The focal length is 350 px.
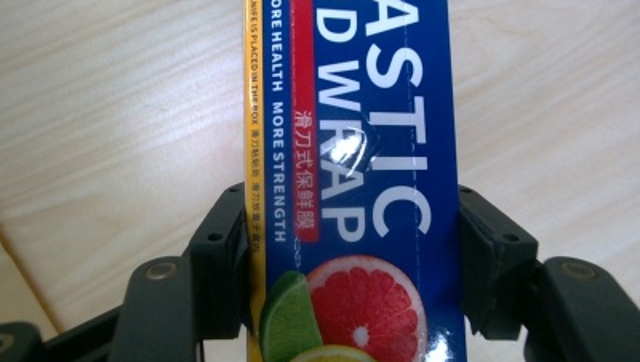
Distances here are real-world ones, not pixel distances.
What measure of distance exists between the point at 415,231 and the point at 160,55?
0.442 feet

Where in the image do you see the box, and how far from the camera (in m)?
(365,152), 0.088 m

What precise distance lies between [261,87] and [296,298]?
0.05m

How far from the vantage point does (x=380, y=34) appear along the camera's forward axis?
9.4 cm

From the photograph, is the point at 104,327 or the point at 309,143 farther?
the point at 309,143

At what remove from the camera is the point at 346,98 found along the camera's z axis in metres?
0.09

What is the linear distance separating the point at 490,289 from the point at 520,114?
0.14 m

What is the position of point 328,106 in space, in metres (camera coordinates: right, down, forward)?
(0.002, -0.019, 0.089)

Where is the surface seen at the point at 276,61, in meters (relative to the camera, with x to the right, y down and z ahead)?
(-0.012, -0.031, 0.091)

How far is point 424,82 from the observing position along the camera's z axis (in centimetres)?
9.4

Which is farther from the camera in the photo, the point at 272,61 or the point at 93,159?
the point at 93,159

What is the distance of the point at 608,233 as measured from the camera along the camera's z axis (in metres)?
0.19

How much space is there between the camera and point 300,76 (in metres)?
0.09

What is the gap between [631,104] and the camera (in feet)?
0.61

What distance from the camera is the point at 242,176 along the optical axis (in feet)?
0.54

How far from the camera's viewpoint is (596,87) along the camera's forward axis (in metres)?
0.18

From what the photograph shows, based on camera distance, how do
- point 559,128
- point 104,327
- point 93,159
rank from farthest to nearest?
point 559,128
point 93,159
point 104,327
